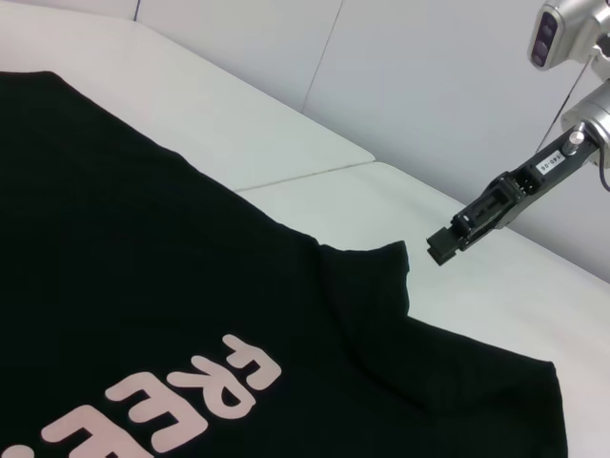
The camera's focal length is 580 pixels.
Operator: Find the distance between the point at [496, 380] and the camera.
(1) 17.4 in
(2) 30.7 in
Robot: (1) 17.4 in
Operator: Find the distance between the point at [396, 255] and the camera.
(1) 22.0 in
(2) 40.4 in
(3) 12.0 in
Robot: (1) 22.0 in
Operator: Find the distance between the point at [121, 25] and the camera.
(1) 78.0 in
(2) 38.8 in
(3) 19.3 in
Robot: (2) 38.8 in
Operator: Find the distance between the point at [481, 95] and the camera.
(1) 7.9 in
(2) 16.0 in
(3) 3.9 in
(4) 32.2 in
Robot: (4) 32.2 in
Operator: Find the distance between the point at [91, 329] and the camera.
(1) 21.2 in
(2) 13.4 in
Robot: (2) 13.4 in
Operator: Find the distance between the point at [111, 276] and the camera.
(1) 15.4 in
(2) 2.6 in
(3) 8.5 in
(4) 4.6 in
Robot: (1) 15.4 in
